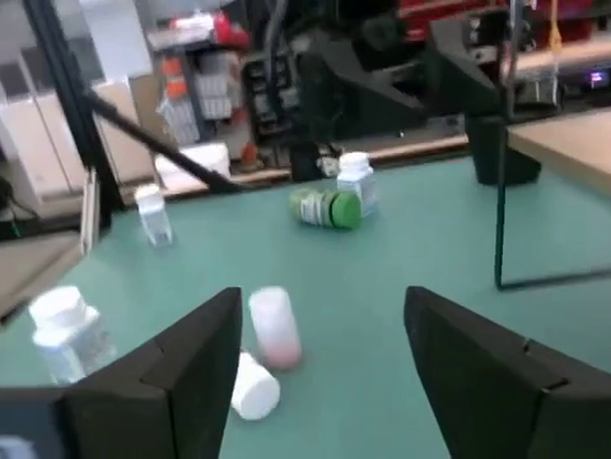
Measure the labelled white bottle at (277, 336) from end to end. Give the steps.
Physical span ≈ 6.7 cm
Endpoints: (265, 287), (285, 369)
Span in the image = √((285 - 265)² + (369 - 287)²) = 84 px
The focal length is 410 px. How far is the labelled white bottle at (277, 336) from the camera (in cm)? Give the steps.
Depth = focal length × physical span / span in the image = 410 × 6.7 / 84 = 32.7 cm
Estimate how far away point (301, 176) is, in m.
0.732
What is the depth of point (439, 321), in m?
0.086
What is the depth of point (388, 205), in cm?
58.6
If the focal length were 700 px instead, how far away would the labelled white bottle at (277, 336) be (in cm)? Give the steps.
Depth = focal length × physical span / span in the image = 700 × 6.7 / 84 = 55.8 cm
